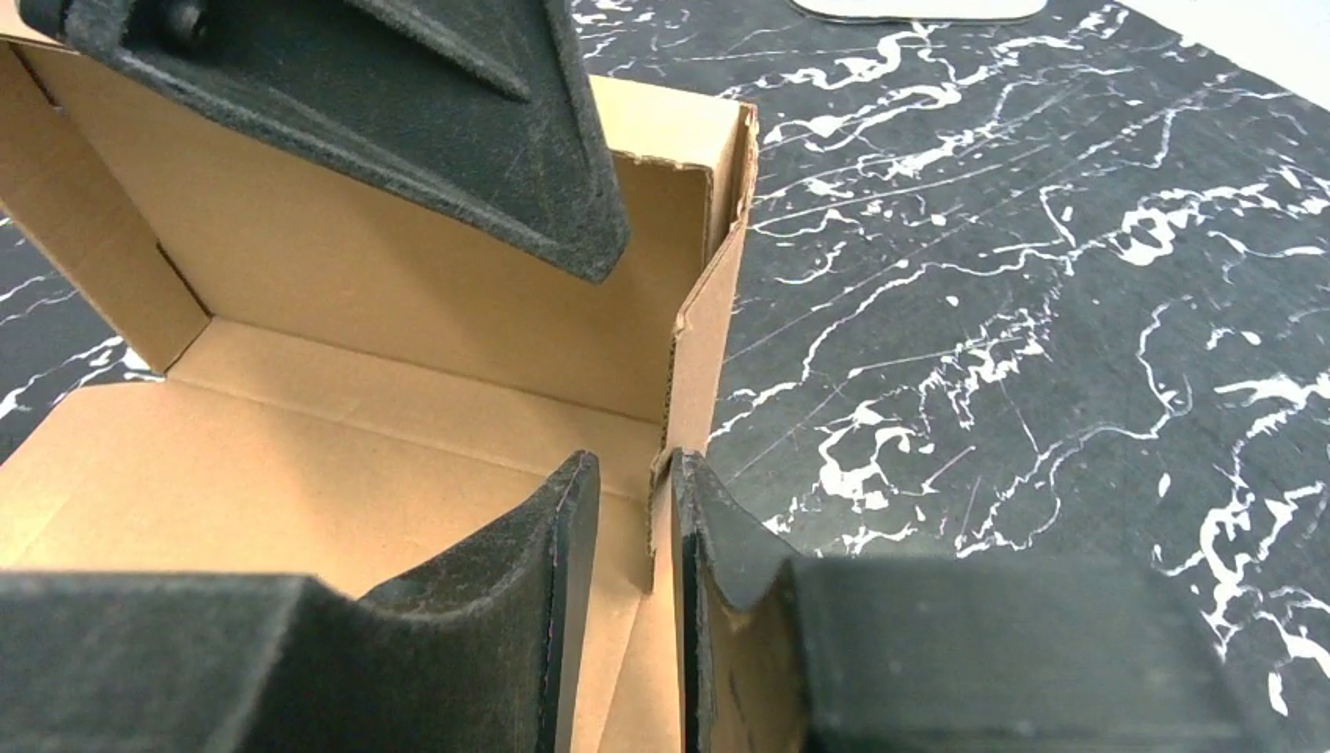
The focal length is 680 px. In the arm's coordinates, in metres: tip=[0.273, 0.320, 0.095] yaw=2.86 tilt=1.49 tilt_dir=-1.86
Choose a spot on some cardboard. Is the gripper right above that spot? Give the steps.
Cardboard: at (394, 364)
Going straight down, the gripper lands at: (632, 585)
Error right in the picture: about -0.090 m
Error up in the picture: about 0.081 m
Picture right, in the arm's axes = (cos(yaw), sin(yaw)) = (cos(2.86), sin(2.86)) = (-0.961, 0.278)
Picture up, in the arm's axes = (-sin(yaw), cos(yaw)) = (-0.278, -0.961)
Move = error right * picture right + error up * picture up = -0.090 * (-0.961, 0.278) + 0.081 * (-0.278, -0.961) = (0.064, -0.103) m
Target = tip + move = (0.273, 0.320) + (0.064, -0.103) = (0.337, 0.217) m
Length of the move = sqrt(0.064^2 + (-0.103)^2) = 0.121 m
Lined up (within 0.02 m)? 0.121 >= 0.02, so no
